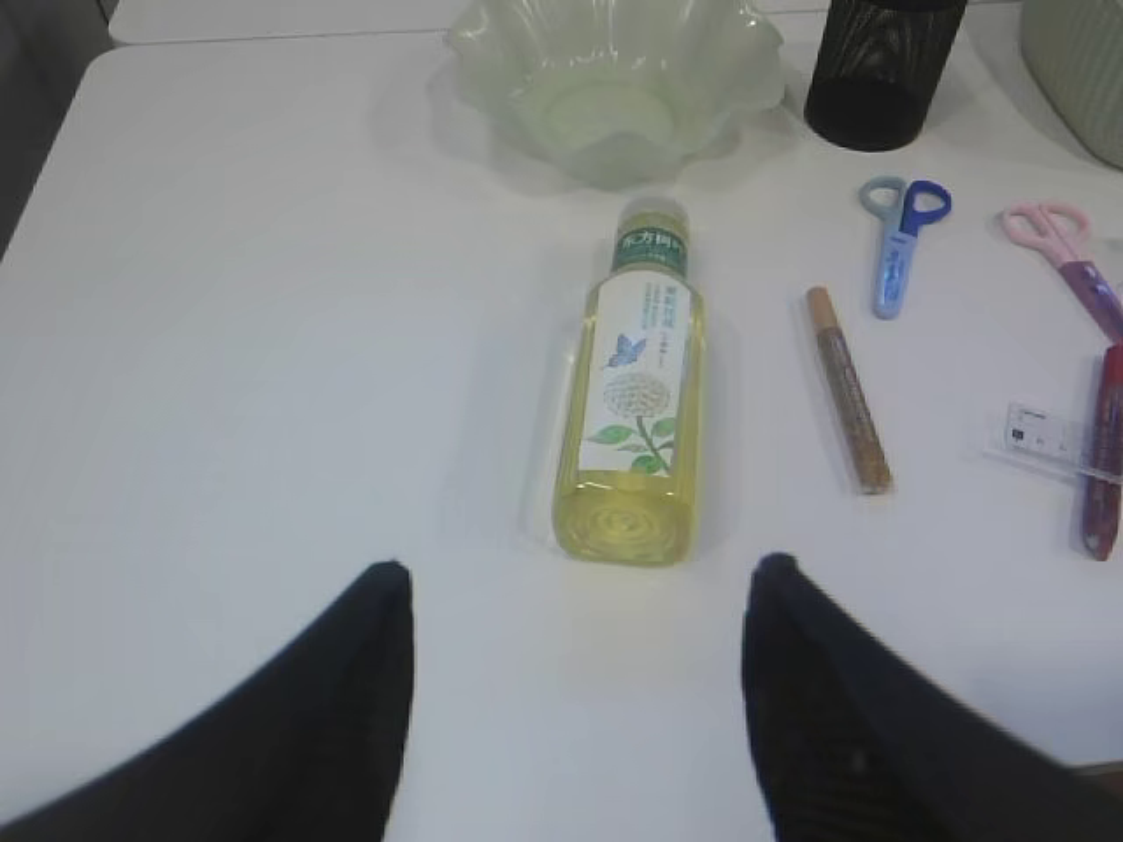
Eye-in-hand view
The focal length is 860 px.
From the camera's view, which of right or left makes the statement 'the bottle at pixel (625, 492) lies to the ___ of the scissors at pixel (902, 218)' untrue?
right

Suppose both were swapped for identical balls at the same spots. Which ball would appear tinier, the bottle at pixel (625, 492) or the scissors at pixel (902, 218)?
the scissors

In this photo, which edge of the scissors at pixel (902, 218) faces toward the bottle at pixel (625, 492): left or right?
left

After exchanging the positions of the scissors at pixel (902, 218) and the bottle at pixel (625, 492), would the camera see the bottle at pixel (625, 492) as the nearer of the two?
no

